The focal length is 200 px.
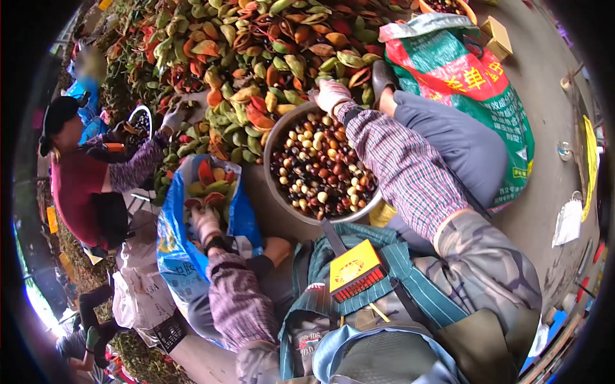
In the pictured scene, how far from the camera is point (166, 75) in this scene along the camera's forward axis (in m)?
0.522

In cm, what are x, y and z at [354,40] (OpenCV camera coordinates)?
(13.7, -51.7, 49.3)

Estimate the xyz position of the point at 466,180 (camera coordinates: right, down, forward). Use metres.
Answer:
(0.256, -0.025, 0.255)

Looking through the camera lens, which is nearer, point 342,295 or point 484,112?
point 342,295

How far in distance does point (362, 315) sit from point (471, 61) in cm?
57.6

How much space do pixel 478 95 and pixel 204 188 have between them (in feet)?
2.724

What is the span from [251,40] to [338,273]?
26.13 inches

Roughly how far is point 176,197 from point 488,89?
34.81 inches

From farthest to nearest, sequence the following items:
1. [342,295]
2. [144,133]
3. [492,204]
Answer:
[144,133], [492,204], [342,295]

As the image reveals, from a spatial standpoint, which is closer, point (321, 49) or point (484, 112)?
point (484, 112)

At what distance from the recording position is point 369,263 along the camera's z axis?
27.0cm

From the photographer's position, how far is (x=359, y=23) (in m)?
0.459

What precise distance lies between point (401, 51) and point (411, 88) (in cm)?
14.4

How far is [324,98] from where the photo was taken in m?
0.417

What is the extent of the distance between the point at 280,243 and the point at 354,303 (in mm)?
388

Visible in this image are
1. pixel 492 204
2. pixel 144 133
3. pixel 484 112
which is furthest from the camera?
pixel 144 133

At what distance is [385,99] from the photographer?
0.485m

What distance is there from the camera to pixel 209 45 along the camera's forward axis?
0.414 metres

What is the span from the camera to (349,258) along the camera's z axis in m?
0.321

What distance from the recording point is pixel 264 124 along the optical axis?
1.747 ft

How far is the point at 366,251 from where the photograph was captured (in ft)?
1.018

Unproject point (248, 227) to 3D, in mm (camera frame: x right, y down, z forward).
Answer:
(-188, 92, 546)
